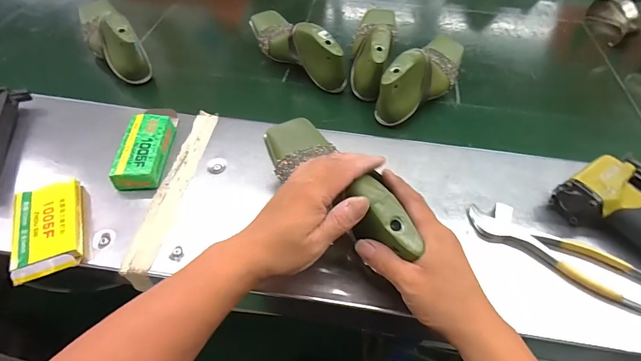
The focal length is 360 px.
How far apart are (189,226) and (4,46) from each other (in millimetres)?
640

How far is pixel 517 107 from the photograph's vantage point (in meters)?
0.635

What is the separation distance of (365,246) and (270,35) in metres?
0.470

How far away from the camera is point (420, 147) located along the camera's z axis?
49.4cm

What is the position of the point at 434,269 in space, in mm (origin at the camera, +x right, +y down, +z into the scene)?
(97, 76, 304)

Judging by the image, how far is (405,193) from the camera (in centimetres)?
34.3

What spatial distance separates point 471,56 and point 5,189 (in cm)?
78.7

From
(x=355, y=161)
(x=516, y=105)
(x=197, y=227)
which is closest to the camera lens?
(x=355, y=161)

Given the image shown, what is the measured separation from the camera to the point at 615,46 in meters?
0.765

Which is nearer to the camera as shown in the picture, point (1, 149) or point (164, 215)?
point (164, 215)

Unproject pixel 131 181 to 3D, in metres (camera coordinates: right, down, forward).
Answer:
(-0.224, 0.002, 0.426)

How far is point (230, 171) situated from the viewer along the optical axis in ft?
1.529

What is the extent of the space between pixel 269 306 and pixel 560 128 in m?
0.609

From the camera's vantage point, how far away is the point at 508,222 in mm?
412

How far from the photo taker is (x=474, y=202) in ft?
1.445

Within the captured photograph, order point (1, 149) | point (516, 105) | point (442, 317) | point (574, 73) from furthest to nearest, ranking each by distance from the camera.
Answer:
1. point (574, 73)
2. point (516, 105)
3. point (1, 149)
4. point (442, 317)

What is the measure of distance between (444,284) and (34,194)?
0.446 metres

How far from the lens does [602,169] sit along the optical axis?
0.419 m

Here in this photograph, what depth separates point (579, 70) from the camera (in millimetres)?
904

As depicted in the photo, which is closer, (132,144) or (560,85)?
(132,144)

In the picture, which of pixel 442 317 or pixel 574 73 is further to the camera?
pixel 574 73

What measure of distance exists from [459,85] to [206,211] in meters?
0.504

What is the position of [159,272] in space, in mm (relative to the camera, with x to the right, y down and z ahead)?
(-170, 96, 377)
